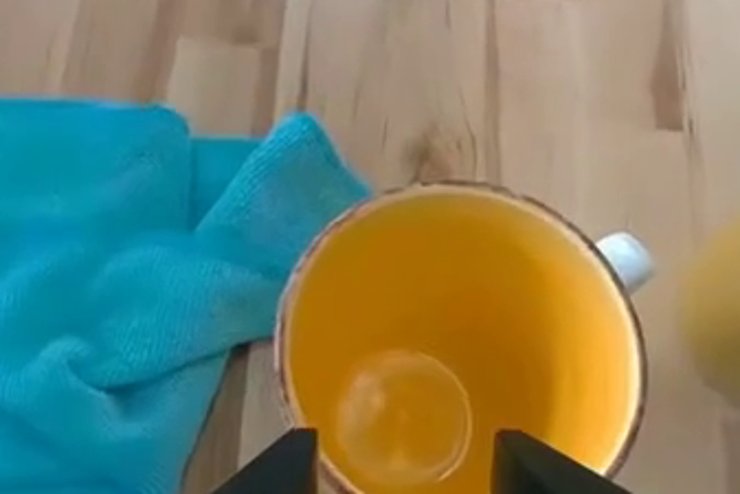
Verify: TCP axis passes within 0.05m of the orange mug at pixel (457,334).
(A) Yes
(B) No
(A)
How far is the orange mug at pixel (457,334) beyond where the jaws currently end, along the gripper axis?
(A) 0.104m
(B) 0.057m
(A)
